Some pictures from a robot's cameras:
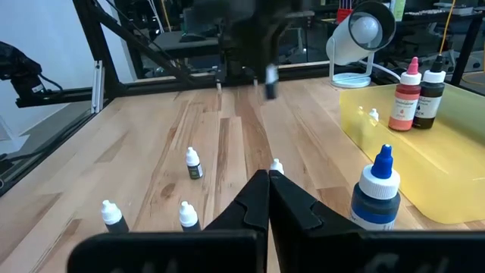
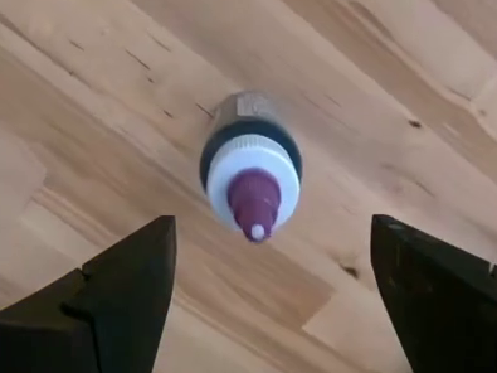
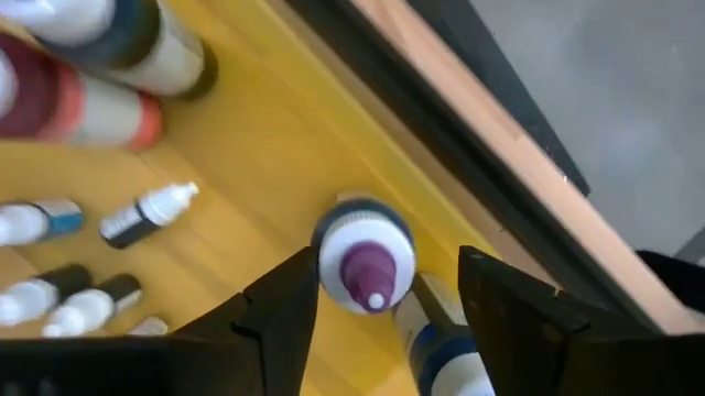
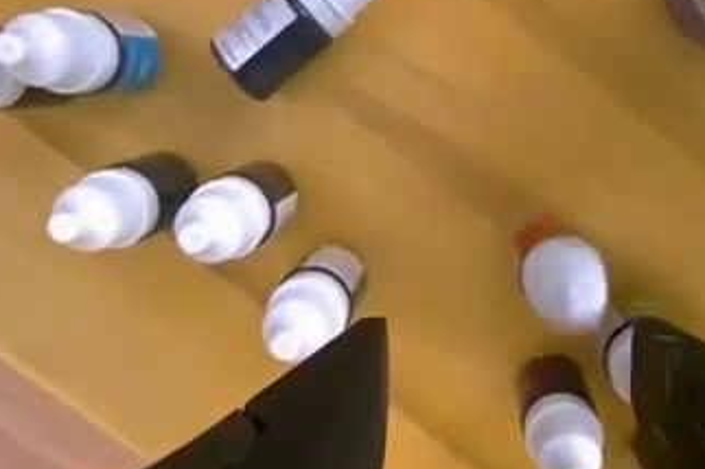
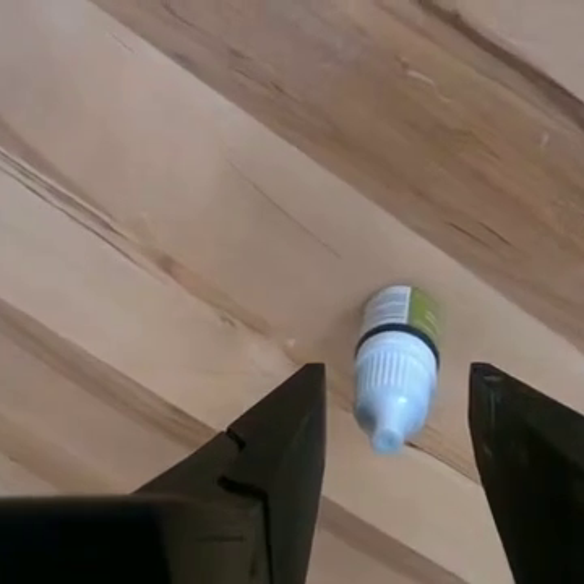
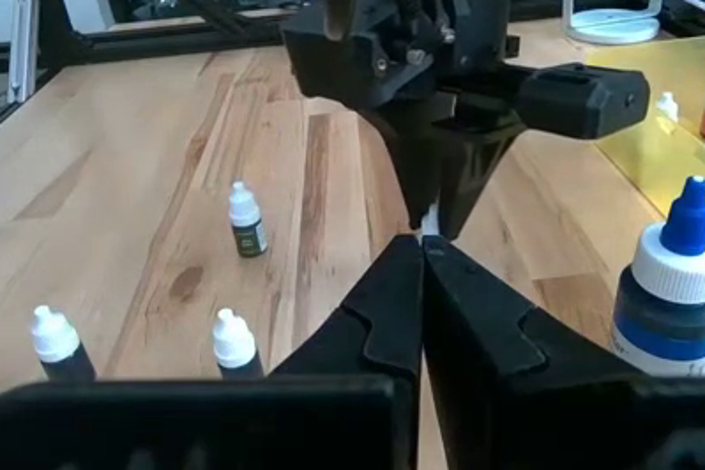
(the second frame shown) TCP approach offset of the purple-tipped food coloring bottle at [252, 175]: 1 cm.
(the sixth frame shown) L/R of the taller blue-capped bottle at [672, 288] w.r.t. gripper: Right.
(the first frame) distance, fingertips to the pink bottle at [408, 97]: 38 cm.
